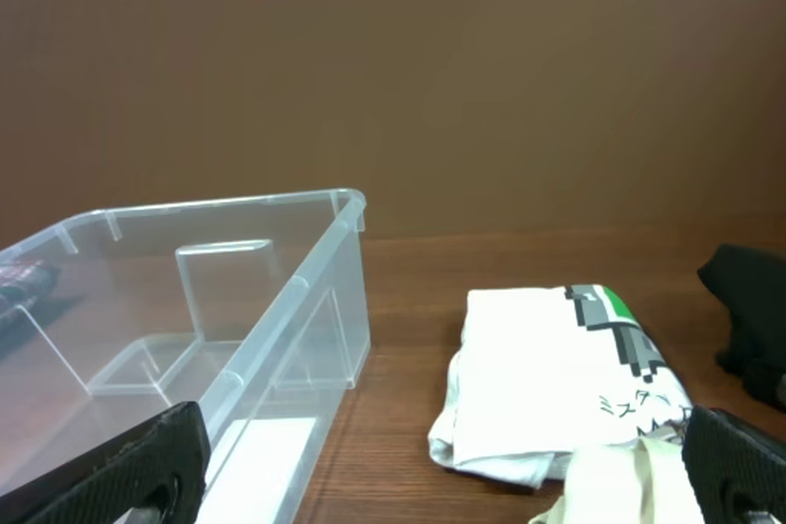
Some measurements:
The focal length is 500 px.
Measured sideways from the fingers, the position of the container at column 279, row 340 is 9.3 cm to the left.
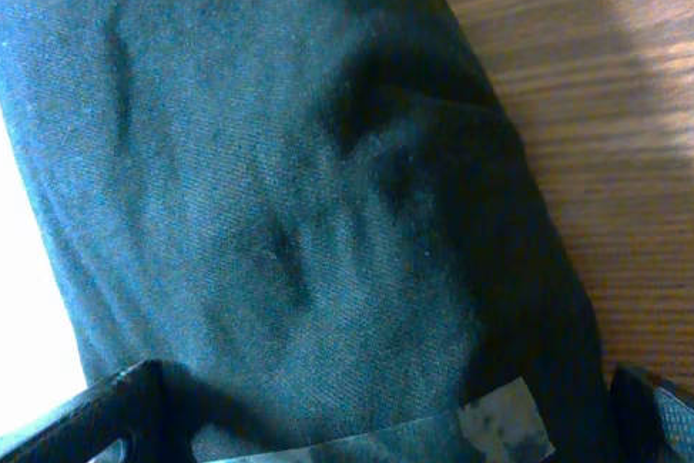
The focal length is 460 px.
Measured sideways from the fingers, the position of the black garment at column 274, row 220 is 2.3 cm to the left.
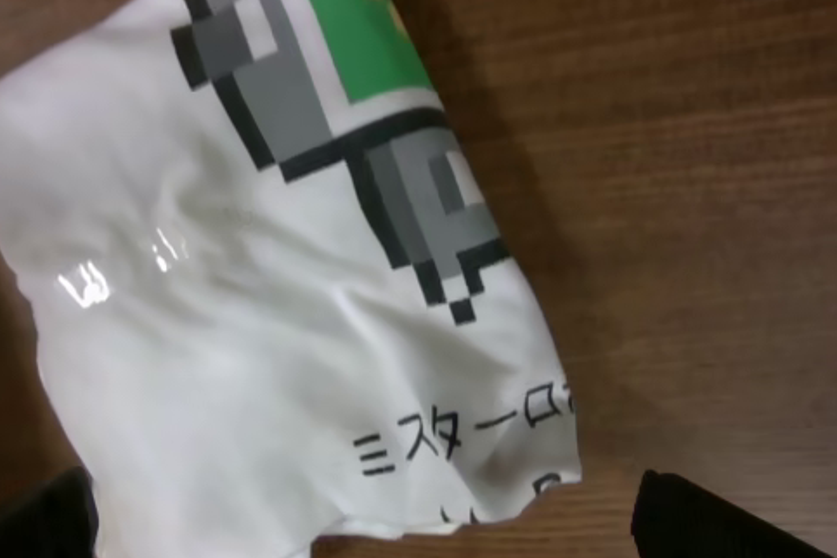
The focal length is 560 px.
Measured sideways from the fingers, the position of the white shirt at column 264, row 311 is 3.1 cm to the left.
